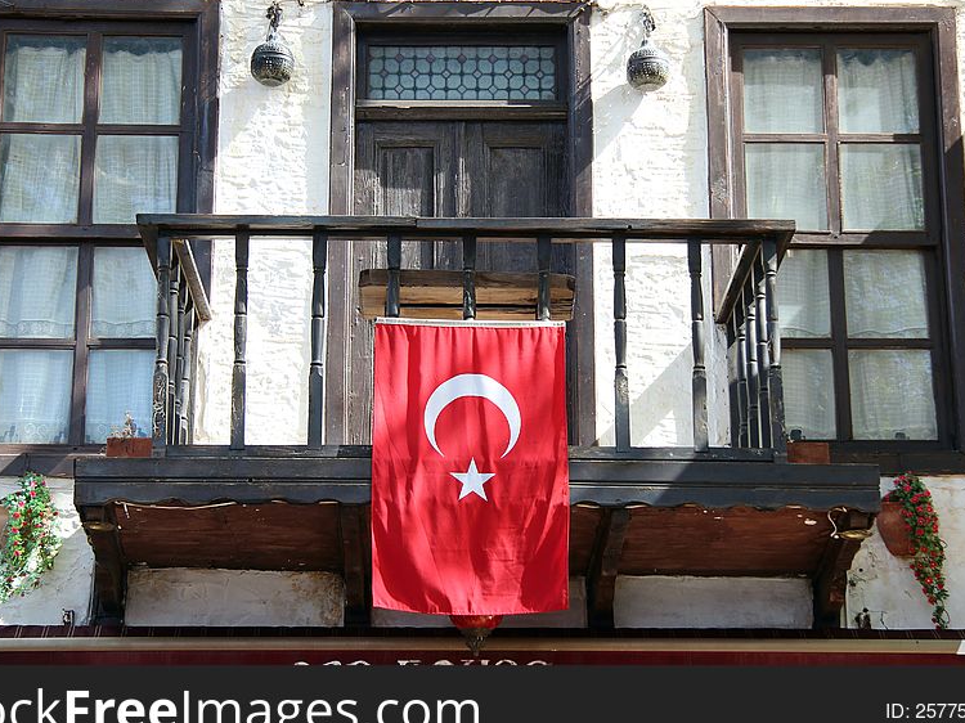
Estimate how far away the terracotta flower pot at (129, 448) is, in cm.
695.3
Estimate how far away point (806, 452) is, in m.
7.016
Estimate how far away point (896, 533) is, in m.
7.738
